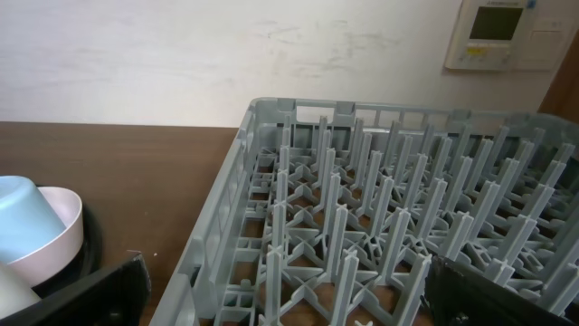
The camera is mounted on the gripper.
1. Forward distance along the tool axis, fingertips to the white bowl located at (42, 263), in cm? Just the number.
12.8
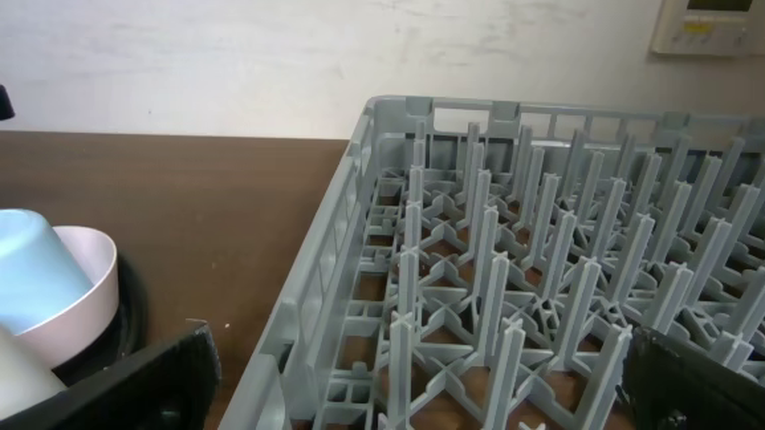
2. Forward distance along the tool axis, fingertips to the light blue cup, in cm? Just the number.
14.1
